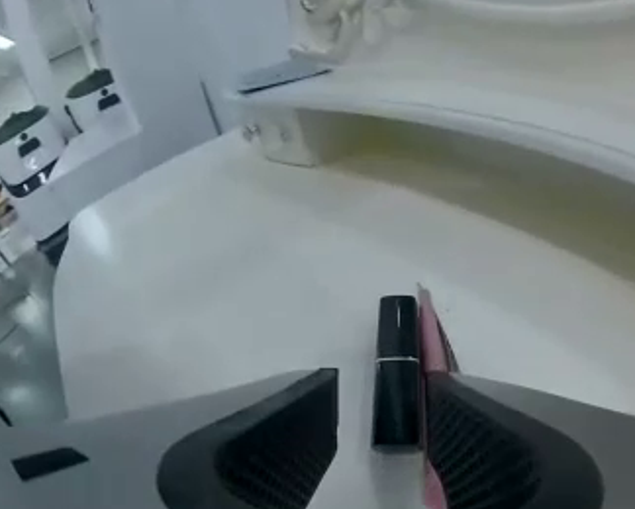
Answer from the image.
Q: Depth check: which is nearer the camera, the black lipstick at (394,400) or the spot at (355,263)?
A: The black lipstick at (394,400)
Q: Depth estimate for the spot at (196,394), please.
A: 16.3 cm
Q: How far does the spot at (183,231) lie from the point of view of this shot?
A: 29.8 cm
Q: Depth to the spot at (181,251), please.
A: 27.2 cm
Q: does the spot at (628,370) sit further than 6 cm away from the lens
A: Yep
